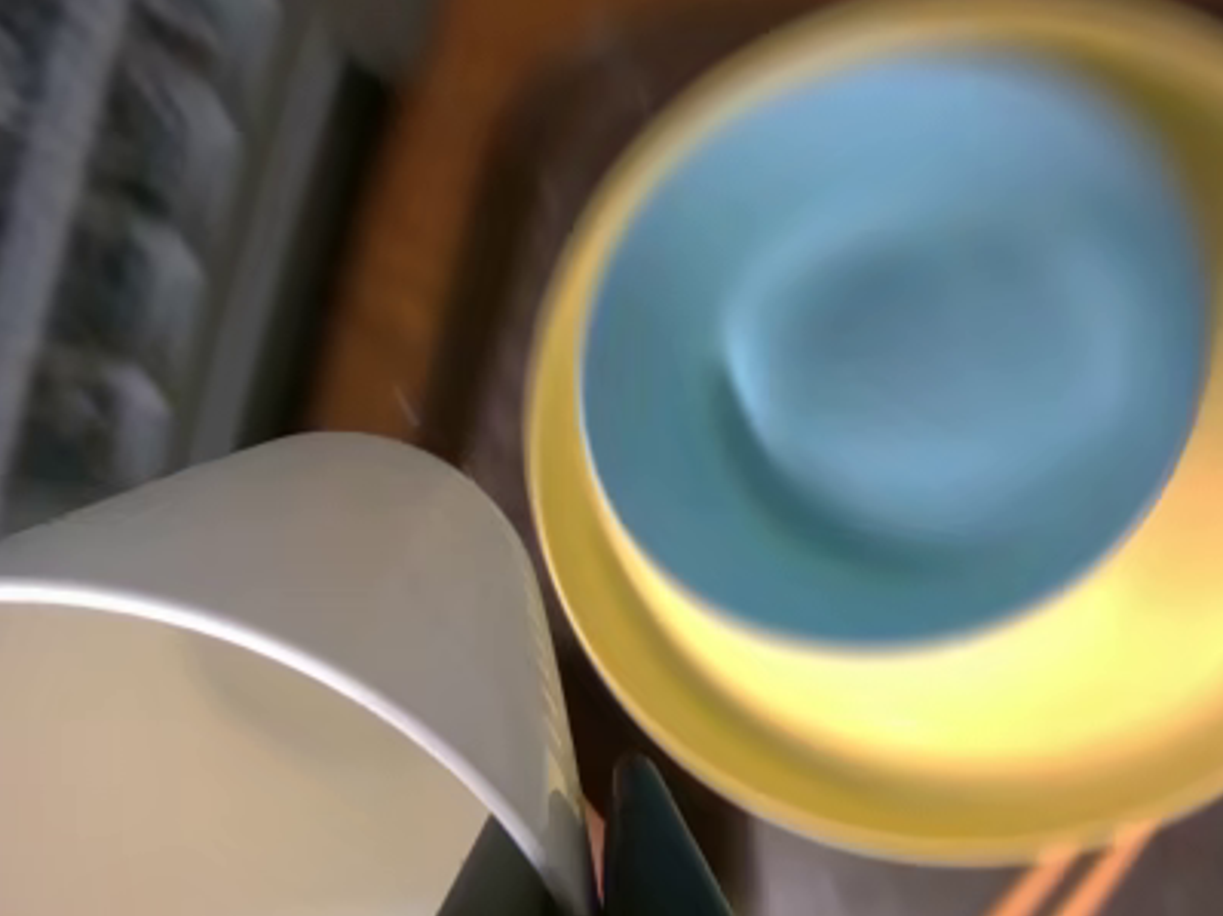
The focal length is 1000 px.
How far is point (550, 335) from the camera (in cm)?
26.0
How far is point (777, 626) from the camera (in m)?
0.200
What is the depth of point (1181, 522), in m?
0.202
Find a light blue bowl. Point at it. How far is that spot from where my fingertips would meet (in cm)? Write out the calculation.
Where the fingertips would meet: pixel (561, 847), depth ≈ 9.5 cm
Light blue bowl: pixel (896, 359), depth ≈ 23.5 cm
Forward = object depth − fingertip depth = 23.5 − 9.5 = 14.0 cm
Right of the fingertips ≈ 7.9 cm
Down from the fingertips ≈ -6.4 cm
Straight-line distance = √(forward² + right² + down²) = √(14.0² + 7.9² + (-6.4)²) = 17.3 cm
